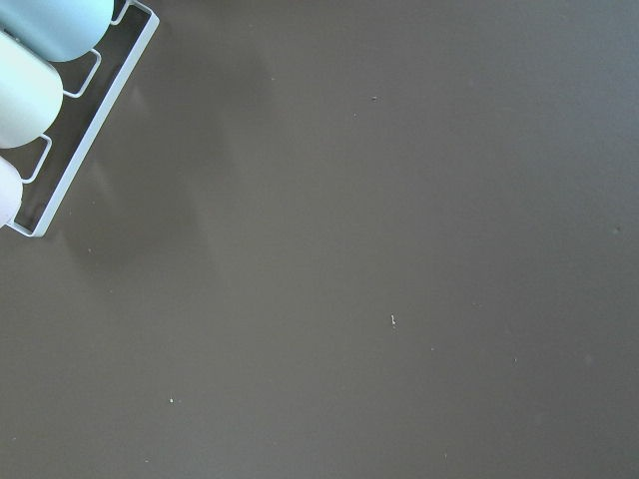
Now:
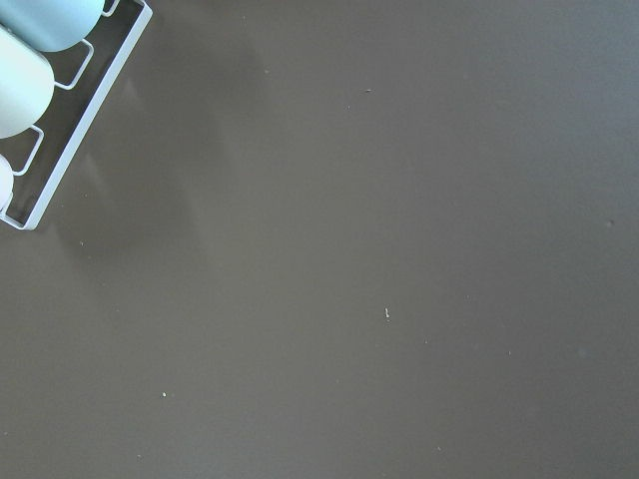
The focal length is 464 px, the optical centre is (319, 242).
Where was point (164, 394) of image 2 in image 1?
[171, 400]
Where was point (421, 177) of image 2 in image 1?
[427, 184]
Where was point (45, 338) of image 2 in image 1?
[53, 344]
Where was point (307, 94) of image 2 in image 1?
[313, 101]
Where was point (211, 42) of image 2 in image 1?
[217, 50]
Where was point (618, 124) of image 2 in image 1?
[624, 130]
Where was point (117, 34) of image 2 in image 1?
[124, 42]
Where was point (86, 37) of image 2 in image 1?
[95, 46]
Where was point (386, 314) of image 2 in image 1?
[392, 321]
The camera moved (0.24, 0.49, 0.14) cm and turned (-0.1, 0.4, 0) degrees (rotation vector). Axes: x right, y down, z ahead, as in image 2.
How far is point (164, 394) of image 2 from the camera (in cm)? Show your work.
Match in image 1: (171, 400)
Lens distortion: small
With the camera's turn undone = (171, 400) rotated by (0.1, -0.4, 0) degrees = (168, 399)
Parallax in y = 399 - 394 = 5 px, too small to triangulate
Depth ≈ 40.1 cm
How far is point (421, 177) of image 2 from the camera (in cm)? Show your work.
Match in image 1: (427, 184)
Lens distortion: small
With the camera's turn undone = (427, 184) rotated by (0.1, -0.4, 0) degrees = (424, 183)
Parallax in y = 183 - 177 = 6 px, too small to triangulate
Depth ≈ 39.5 cm
